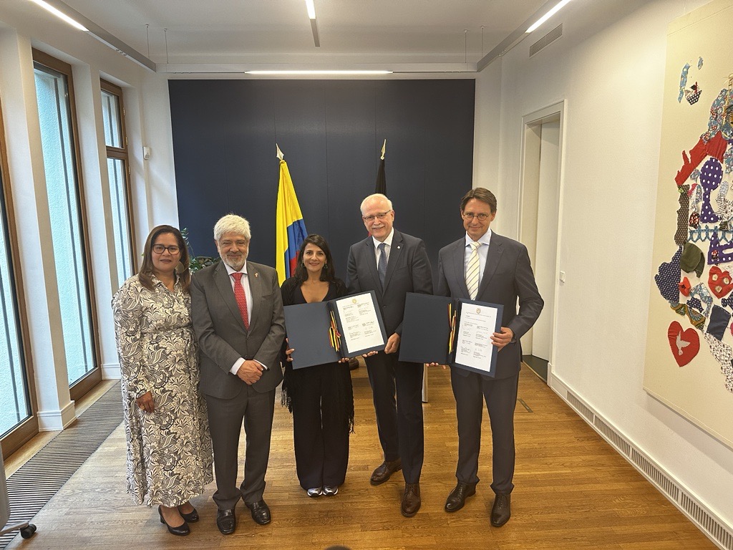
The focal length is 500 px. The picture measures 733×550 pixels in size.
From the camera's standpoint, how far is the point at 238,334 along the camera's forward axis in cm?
242

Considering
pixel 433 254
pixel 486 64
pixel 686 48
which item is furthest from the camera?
pixel 433 254

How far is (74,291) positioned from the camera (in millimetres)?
4410

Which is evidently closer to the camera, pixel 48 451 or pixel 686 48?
pixel 686 48

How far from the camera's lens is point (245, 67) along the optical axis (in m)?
5.45

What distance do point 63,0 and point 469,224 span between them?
373cm

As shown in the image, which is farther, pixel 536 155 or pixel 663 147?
pixel 536 155

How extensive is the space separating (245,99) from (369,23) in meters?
1.73

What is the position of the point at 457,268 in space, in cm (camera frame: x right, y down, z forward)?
(47, -3, 255)

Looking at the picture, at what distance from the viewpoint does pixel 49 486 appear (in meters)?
3.04

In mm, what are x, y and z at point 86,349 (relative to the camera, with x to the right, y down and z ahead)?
(-2607, 698, 4656)

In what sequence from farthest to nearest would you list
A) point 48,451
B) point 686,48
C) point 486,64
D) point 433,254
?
point 433,254 → point 486,64 → point 48,451 → point 686,48

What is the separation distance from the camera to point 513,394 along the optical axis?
101 inches

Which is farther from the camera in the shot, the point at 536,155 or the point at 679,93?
the point at 536,155

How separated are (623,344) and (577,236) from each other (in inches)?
39.2

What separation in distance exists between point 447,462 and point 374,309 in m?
1.34

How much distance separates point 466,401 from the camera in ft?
8.66

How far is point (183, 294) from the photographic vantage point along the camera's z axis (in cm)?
246

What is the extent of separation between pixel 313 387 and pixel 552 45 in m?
3.55

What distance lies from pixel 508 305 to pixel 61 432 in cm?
341

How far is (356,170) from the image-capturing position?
5.68m

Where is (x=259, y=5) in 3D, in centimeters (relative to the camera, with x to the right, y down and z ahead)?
(-87, -219, 405)

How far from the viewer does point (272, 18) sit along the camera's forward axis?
438 cm
